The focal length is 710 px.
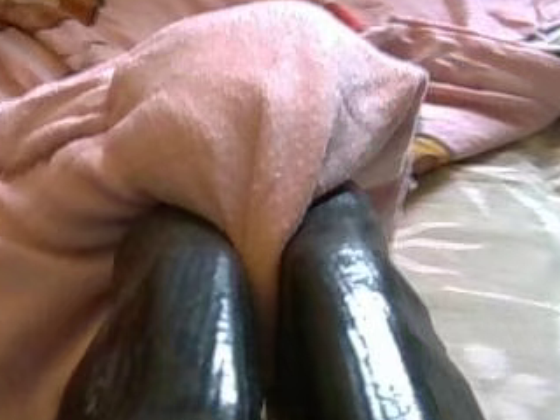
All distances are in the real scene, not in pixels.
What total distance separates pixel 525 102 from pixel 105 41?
40.0 cm

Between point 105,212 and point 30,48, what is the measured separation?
2.217 ft

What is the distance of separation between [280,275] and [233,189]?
1.1cm

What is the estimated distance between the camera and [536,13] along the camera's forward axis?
0.78 m

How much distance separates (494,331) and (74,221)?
1.365 ft

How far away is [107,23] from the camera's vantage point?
2.448ft

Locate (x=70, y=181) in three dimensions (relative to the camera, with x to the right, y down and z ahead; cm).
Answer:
(-2.9, -0.4, 9.6)

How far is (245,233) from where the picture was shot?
72 millimetres

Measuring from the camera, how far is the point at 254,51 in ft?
0.29

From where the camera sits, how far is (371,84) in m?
0.10

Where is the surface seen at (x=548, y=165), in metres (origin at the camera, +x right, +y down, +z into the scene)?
(0.223, -0.036, 0.611)

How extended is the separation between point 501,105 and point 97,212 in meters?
0.58

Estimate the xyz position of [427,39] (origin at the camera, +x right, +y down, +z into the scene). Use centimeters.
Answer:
(12.6, -14.6, 63.7)

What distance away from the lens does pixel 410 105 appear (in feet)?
0.34

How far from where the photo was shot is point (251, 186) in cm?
7.4

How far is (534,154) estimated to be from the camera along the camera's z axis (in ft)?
2.04

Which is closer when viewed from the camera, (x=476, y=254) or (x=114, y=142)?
(x=114, y=142)

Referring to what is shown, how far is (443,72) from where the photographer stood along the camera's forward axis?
2.063ft
